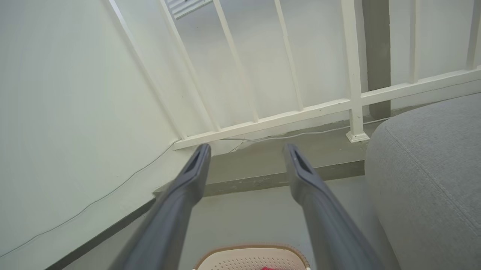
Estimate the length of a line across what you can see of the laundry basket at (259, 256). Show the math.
Actual size ≈ 24.9 cm
Edge pixels: (203, 256), (304, 256)
Apparent size = 304 − 203 = 101 px
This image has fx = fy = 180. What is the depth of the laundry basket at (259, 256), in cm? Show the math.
Depth = focal length × actual size ÷ apparent size = 180 × 24.9 ÷ 101 = 44.4 cm
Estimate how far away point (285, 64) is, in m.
0.909
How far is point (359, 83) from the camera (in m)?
0.666
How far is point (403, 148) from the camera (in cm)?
32.6
